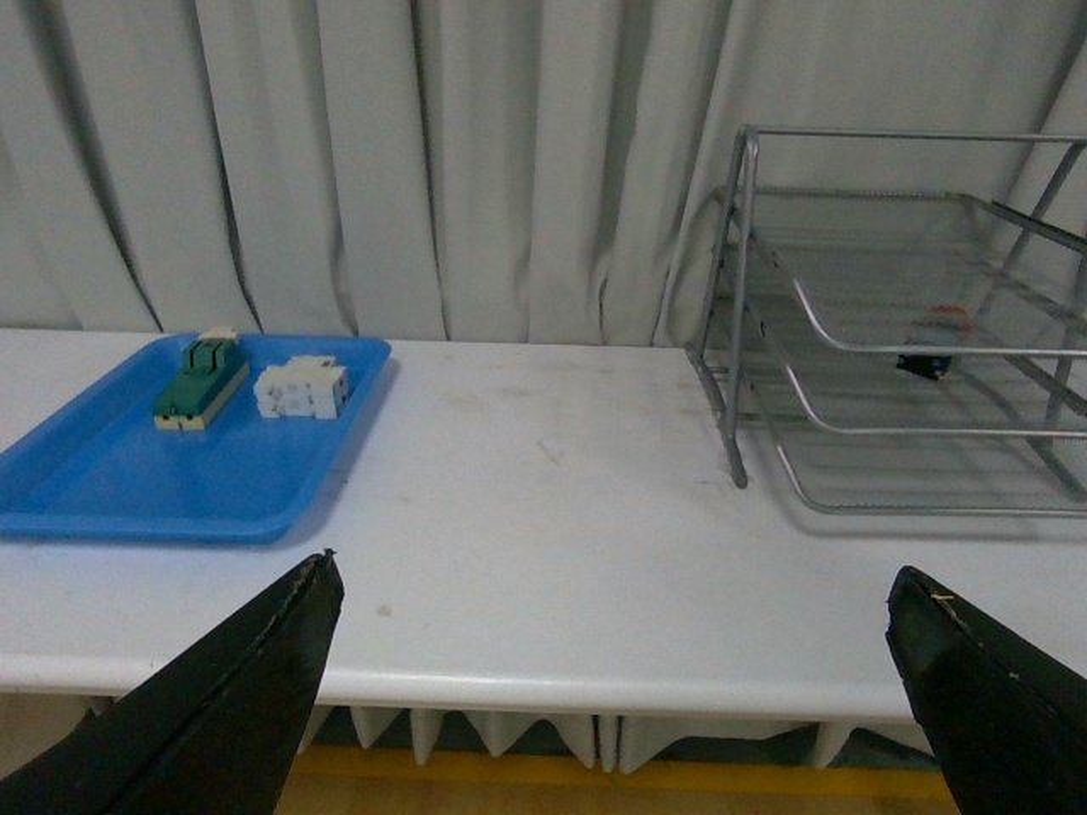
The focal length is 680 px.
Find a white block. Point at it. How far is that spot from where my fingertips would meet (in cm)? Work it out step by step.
Where the fingertips would meet: pixel (602, 560), depth: about 10.2 cm
White block: pixel (303, 387), depth: about 62.5 cm
Ahead = object depth - fingertip depth = 62.5 - 10.2 = 52.3 cm
Right of the fingertips: about -23.0 cm
Down from the fingertips: about -4.9 cm
Total distance = sqrt(ahead^2 + right^2 + down^2) = sqrt(52.3^2 + (-23.0)^2 + (-4.9)^2) = 57.3 cm
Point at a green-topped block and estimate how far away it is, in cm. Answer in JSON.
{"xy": [201, 382], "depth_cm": 63.9}
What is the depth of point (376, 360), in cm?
70.6
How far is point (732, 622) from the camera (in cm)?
43.3
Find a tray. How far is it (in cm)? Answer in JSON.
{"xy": [170, 467], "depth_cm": 57.3}
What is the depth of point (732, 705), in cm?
38.4
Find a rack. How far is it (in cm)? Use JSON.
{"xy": [743, 306], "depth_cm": 55.2}
